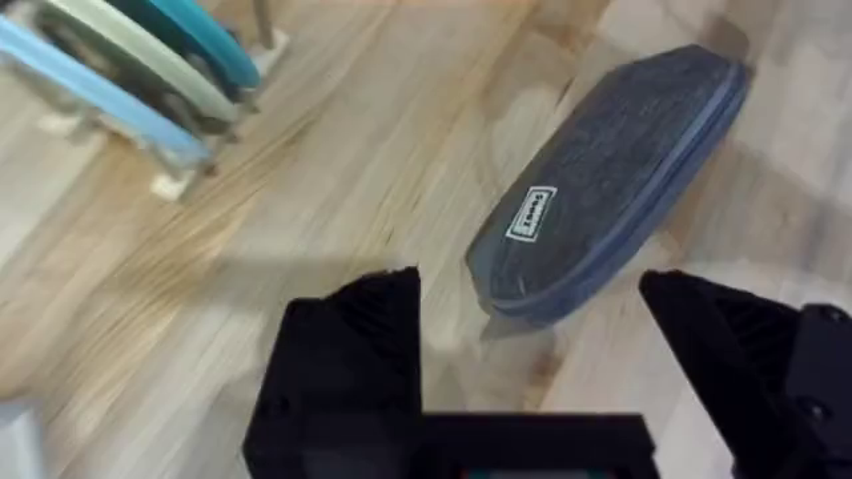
the bag located at 613,173 length estimate: 21.8 centimetres
dist the bag located at 613,173 to the rack located at 173,184: 24.9 centimetres
depth at the rack located at 173,184: 27.6 centimetres
depth at the bag located at 613,173: 27.5 centimetres
